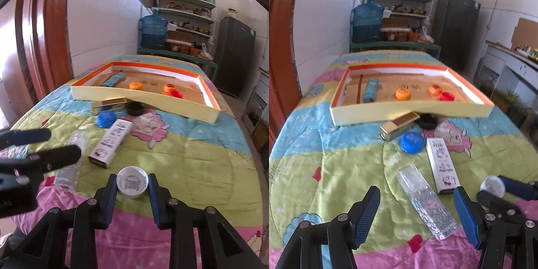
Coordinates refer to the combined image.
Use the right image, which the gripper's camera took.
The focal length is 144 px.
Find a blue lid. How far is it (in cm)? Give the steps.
Pixel: (411, 142)
Opposite edges: (400, 142), (424, 142)
Size in pixels = 424 - 400 = 24 px
Real size ~ 3.1 cm
Depth = focal length * real size / size in pixels = 144 * 3.1 / 24 = 18.6 cm
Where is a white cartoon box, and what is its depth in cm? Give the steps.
Pixel: (442, 165)
Opposite edges: (431, 168), (452, 162)
Size in pixels = sqrt((452 - 431)**2 + (168 - 162)**2) = 22 px
Real size ~ 2.6 cm
Depth = focal length * real size / size in pixels = 144 * 2.6 / 22 = 17.0 cm
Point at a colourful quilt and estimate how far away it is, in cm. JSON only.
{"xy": [339, 159], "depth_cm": 15.5}
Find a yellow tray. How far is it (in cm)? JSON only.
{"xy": [411, 111], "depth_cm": 21.1}
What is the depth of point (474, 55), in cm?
191.7
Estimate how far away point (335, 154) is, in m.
0.159
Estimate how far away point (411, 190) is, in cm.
12.9
